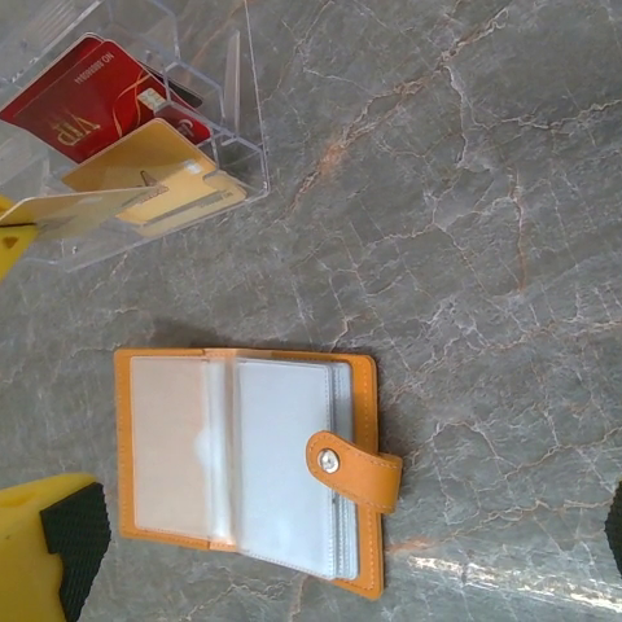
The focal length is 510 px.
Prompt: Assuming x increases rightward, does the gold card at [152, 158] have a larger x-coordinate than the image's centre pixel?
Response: no

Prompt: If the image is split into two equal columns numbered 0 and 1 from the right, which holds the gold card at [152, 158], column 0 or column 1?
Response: column 1

